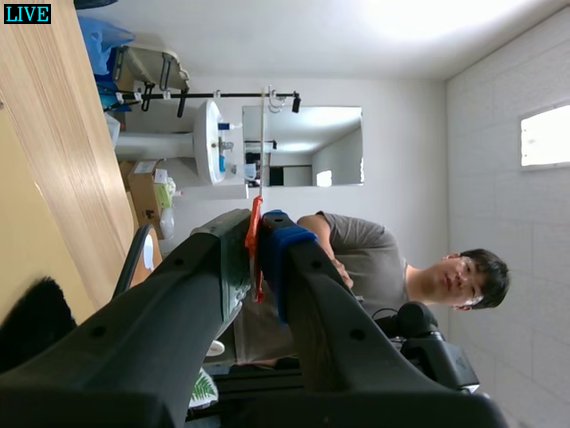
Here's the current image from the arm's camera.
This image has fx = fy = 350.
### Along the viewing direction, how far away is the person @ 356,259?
3.3 ft.

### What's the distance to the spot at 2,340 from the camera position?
0.5 ft.

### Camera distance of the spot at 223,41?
6.4 ft.

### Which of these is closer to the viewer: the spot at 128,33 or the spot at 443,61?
The spot at 128,33.

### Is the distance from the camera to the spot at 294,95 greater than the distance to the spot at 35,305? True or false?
True.

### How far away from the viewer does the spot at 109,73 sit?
5.7 ft.

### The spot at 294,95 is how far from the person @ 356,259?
3.5 ft.

